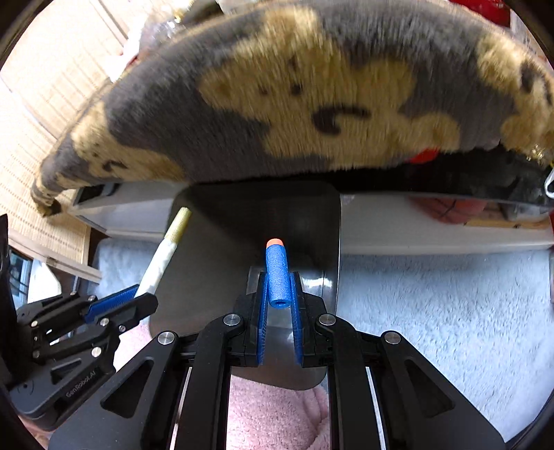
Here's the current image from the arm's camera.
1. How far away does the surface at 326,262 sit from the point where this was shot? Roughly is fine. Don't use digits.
Seventeen centimetres
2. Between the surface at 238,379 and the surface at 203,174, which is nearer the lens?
The surface at 203,174
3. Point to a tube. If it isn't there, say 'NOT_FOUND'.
162,256
